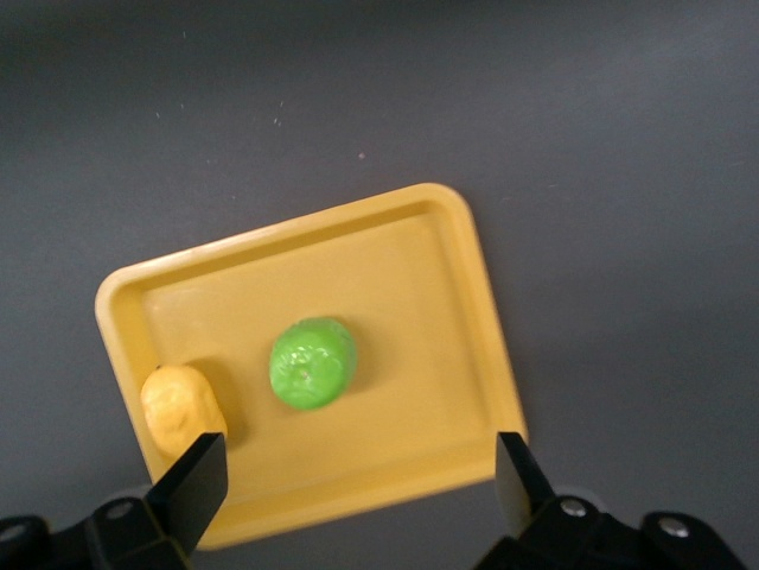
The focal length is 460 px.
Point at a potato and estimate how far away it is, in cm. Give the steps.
Position in the image: (182, 410)
Endpoints: (146, 425), (213, 391)
Size in the image = sqrt((213 - 146)^2 + (425 - 391)^2) = 75 px
True size ≈ 6.1 cm
Distance from the camera = focal length * true size / size in the image = 460 * 6.1 / 75 = 37.4 cm
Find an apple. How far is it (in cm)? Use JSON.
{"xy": [312, 362], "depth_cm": 36.4}
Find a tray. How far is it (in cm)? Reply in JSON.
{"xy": [416, 260], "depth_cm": 41.8}
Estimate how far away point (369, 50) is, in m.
0.40
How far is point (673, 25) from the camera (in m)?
0.40
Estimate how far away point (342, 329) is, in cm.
40.5
